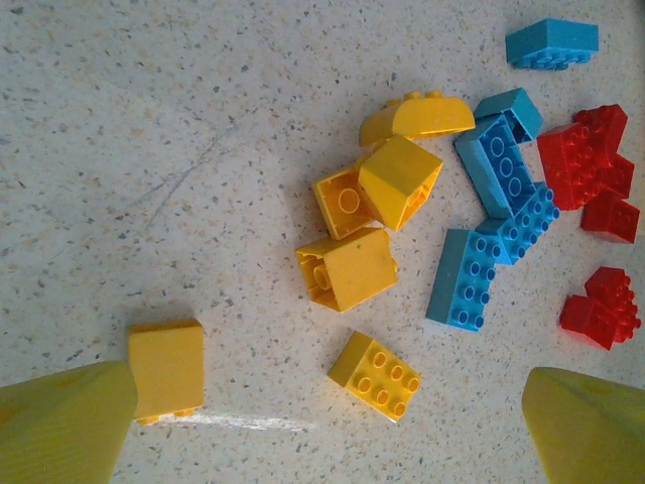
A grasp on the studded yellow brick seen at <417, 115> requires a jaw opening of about 1.0 inches.
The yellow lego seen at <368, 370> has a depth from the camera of 8.7 inches.
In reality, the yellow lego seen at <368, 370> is 1.2 inches wide.
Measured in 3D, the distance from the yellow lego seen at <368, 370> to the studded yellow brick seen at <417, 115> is 5.6 inches.
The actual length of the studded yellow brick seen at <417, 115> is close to 2.4 inches.
